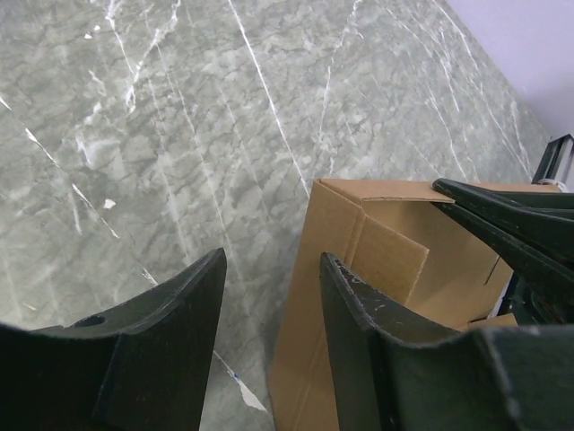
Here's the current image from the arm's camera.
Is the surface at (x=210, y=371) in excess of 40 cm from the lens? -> No
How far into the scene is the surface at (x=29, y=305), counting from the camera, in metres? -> 0.170 m
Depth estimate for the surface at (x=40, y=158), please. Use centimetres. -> 19.4 cm
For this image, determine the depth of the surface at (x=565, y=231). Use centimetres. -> 13.4 cm
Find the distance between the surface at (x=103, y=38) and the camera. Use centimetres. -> 23.9 cm
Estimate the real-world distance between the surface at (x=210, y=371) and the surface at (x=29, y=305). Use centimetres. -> 9.8 cm
